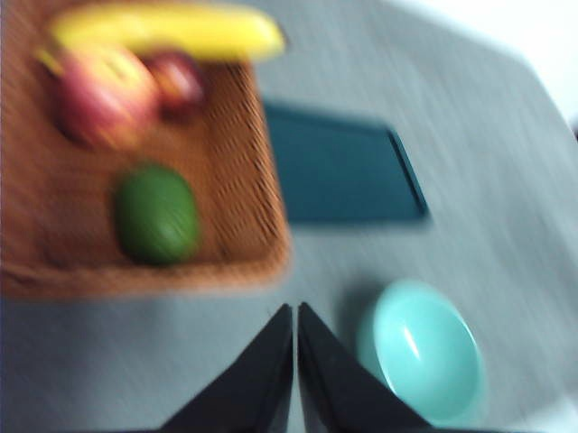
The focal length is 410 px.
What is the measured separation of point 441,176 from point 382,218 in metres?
0.164

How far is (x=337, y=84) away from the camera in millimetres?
567

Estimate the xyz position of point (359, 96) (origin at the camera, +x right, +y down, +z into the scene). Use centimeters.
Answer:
(9.1, -17.2, 58.2)

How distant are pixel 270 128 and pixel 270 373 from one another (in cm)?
39.5

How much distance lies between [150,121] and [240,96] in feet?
0.314

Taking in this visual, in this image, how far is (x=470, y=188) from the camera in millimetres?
615

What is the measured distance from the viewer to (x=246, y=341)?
325mm

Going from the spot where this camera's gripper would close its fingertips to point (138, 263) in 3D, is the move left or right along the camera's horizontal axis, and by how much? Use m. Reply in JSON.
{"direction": "left", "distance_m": 0.112}

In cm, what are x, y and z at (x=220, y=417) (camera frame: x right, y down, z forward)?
(-1.3, 3.4, 7.0)

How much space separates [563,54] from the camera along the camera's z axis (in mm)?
986

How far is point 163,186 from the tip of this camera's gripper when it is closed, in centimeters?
19.7

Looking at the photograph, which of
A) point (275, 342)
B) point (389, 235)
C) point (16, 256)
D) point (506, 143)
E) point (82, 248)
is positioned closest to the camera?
point (275, 342)

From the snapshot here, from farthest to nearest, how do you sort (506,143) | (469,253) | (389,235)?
(506,143) > (469,253) > (389,235)

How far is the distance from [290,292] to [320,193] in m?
0.128

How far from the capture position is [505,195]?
66.2cm

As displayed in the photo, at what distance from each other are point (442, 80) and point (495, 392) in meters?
0.535

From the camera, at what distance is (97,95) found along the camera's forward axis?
28.2 centimetres

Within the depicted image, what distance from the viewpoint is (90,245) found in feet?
0.968

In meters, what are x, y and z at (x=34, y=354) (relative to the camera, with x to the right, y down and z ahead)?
(-0.160, 0.085, 0.252)

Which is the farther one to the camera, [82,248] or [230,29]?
[230,29]

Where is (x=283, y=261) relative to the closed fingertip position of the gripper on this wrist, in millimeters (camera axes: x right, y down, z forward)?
(-11, 3, 183)

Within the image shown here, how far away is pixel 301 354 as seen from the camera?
106 millimetres

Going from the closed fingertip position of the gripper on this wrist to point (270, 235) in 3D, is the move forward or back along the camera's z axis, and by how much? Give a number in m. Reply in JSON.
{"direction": "forward", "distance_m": 0.195}

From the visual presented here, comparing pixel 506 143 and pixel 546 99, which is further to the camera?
pixel 546 99

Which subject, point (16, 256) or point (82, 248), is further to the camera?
point (82, 248)

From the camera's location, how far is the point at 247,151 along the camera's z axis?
35.6cm

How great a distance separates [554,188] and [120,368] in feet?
2.628
